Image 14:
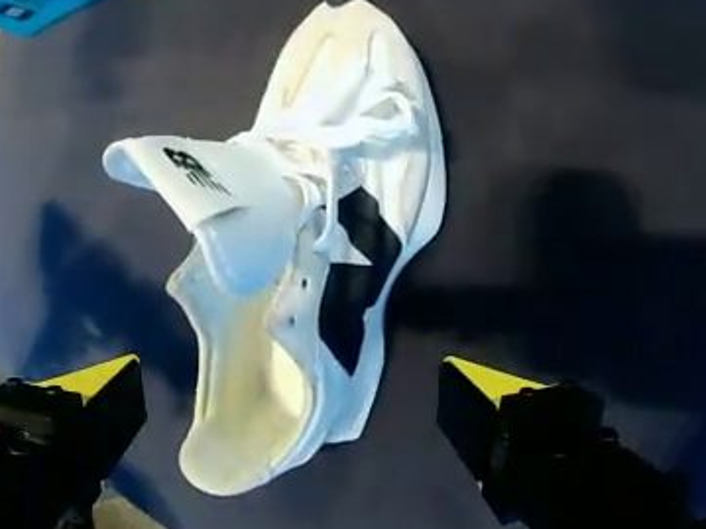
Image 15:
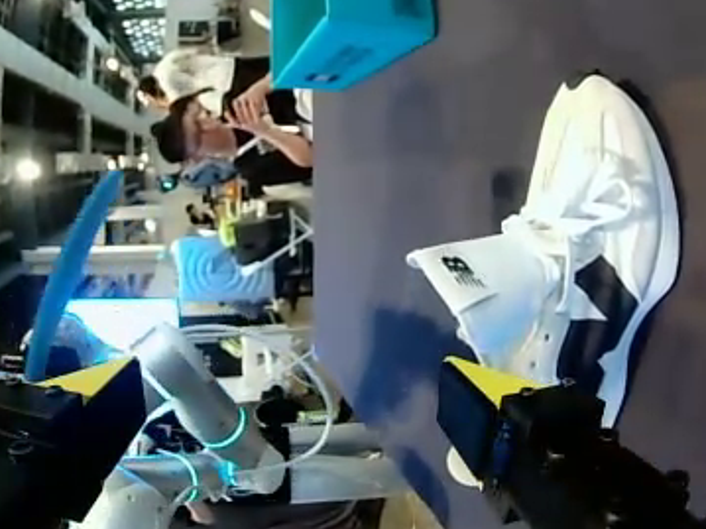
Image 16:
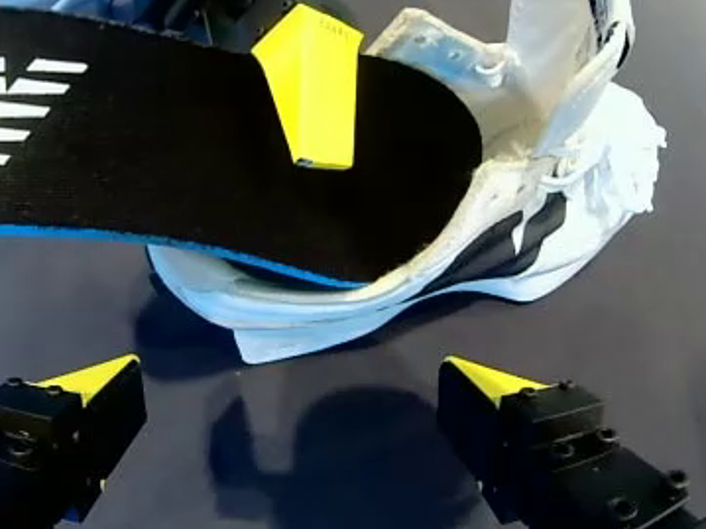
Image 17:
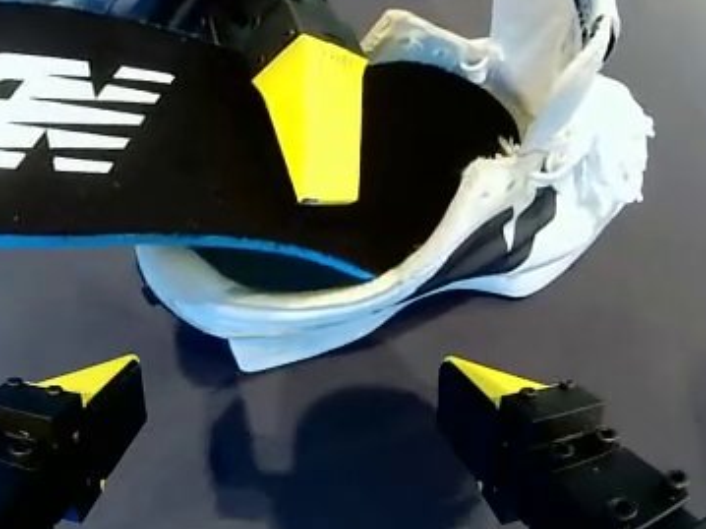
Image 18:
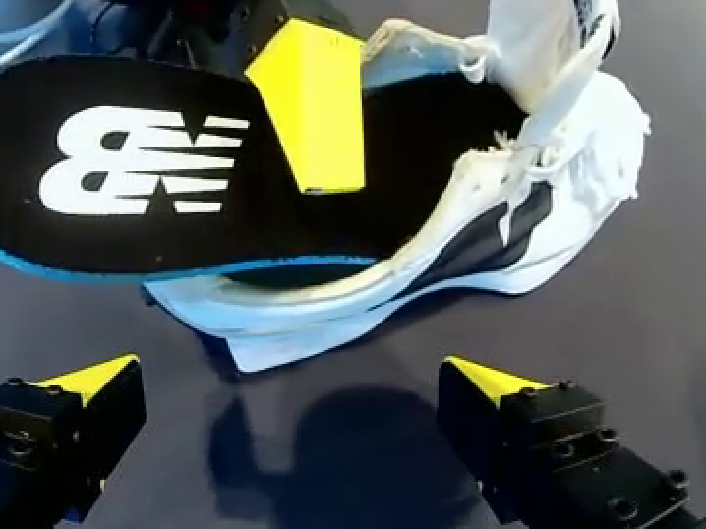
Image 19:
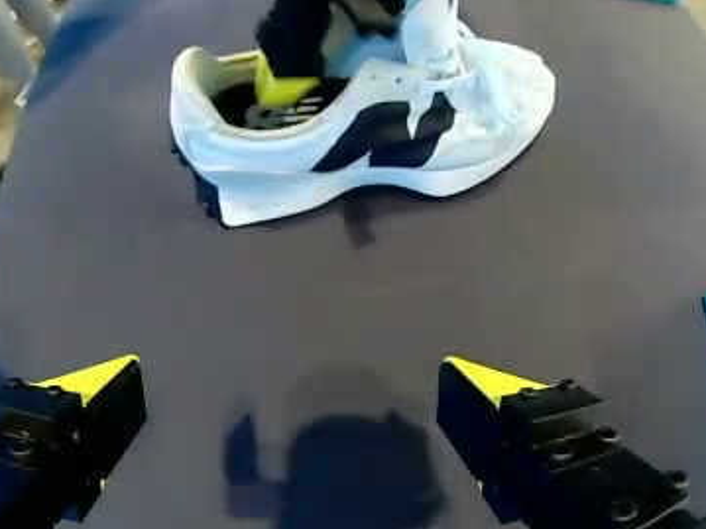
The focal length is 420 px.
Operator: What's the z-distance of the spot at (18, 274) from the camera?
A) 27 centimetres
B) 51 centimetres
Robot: A) 27 centimetres
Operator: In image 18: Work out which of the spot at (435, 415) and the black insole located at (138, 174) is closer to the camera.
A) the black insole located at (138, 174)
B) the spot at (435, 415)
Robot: A) the black insole located at (138, 174)
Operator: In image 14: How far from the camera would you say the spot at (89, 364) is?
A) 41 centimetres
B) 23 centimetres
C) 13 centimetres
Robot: A) 41 centimetres
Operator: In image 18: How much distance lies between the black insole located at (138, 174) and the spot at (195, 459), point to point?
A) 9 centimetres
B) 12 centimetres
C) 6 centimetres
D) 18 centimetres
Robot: D) 18 centimetres
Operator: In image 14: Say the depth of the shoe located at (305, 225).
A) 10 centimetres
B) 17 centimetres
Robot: B) 17 centimetres
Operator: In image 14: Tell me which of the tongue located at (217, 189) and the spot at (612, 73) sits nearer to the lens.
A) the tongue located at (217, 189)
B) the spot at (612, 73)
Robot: A) the tongue located at (217, 189)
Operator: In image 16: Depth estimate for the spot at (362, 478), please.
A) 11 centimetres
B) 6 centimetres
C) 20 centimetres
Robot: C) 20 centimetres
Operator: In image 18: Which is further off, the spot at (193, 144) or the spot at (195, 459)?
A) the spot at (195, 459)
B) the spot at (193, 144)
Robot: A) the spot at (195, 459)
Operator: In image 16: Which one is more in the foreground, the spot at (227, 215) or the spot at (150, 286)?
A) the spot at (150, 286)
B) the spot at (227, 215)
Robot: B) the spot at (227, 215)
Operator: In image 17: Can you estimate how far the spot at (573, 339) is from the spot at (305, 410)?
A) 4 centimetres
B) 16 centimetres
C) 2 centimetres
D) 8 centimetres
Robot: B) 16 centimetres
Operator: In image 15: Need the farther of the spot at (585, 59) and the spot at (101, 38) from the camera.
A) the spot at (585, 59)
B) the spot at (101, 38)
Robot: B) the spot at (101, 38)
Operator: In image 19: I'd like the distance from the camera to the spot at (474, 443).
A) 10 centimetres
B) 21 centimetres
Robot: A) 10 centimetres
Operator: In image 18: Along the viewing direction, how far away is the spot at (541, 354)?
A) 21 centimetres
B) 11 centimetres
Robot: A) 21 centimetres
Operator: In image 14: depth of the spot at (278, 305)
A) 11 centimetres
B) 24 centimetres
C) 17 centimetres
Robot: C) 17 centimetres
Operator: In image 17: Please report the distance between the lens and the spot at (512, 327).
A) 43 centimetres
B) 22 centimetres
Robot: B) 22 centimetres
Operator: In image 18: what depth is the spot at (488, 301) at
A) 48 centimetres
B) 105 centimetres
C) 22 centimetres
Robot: C) 22 centimetres
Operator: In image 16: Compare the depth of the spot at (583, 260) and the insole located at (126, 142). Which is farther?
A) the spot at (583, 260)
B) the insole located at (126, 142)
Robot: A) the spot at (583, 260)
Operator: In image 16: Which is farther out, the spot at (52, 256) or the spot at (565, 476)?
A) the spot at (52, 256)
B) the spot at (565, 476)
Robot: A) the spot at (52, 256)
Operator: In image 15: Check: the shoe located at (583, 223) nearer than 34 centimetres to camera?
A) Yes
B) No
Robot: A) Yes
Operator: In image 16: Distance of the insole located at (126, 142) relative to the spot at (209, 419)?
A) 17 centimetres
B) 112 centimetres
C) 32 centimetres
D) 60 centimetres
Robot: A) 17 centimetres
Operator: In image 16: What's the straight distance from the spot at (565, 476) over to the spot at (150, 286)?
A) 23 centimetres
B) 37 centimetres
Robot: A) 23 centimetres
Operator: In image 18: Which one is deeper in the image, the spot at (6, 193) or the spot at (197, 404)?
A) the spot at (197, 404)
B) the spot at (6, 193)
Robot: A) the spot at (197, 404)
